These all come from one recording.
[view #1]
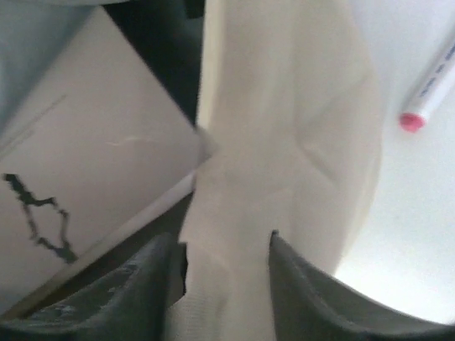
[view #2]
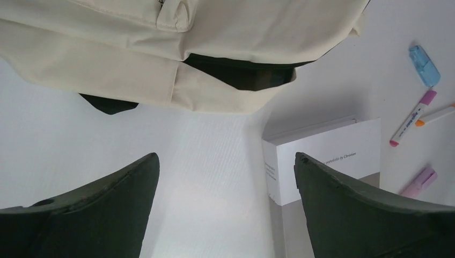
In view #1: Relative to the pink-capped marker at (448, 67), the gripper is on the left.
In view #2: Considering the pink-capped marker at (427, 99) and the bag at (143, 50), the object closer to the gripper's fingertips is the bag.
